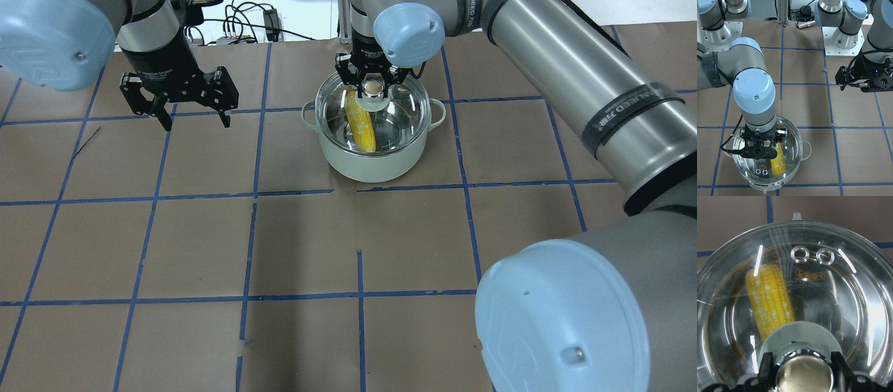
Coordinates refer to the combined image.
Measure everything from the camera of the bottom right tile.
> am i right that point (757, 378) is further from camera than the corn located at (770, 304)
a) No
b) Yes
a)
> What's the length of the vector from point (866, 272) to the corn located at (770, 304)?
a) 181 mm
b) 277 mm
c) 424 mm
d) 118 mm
d)
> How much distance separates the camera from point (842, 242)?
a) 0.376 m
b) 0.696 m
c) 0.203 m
c)
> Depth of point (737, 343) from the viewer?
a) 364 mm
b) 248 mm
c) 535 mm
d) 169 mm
b)
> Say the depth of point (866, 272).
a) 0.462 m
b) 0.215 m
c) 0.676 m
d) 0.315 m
b)
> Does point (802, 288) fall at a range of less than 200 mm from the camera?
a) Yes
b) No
b)
